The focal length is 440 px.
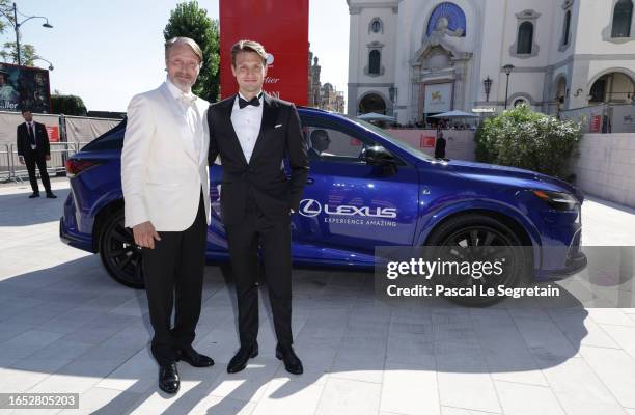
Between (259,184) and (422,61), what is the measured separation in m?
38.7

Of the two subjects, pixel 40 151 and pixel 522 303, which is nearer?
pixel 522 303

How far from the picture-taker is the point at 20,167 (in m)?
12.8

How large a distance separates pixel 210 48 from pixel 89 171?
29243 mm

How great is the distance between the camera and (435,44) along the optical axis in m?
36.4

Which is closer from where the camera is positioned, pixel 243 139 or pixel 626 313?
pixel 243 139

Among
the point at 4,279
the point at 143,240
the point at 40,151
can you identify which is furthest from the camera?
the point at 40,151

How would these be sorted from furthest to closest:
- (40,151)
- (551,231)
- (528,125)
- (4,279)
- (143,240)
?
1. (528,125)
2. (40,151)
3. (4,279)
4. (551,231)
5. (143,240)

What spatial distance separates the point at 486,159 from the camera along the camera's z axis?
51.9 feet

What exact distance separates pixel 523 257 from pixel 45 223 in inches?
282

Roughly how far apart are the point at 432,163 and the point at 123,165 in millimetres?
2517

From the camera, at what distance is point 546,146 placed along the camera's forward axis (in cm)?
1254

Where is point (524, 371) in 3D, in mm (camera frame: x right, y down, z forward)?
(1369, 1088, 2887)

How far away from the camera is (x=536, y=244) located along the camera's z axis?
3682 millimetres

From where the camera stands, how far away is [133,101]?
7.84ft

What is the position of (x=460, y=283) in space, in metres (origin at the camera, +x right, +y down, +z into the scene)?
(1.28, 0.68, 3.92)

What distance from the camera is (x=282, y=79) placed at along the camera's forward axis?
26.7ft

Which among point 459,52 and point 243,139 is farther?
point 459,52

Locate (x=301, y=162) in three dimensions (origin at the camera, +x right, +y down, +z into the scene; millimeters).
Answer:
(-97, -273, 2639)

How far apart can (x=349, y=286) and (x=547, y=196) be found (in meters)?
2.04

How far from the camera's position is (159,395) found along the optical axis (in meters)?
2.54

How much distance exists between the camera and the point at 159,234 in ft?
8.29

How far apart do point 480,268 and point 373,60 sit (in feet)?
145
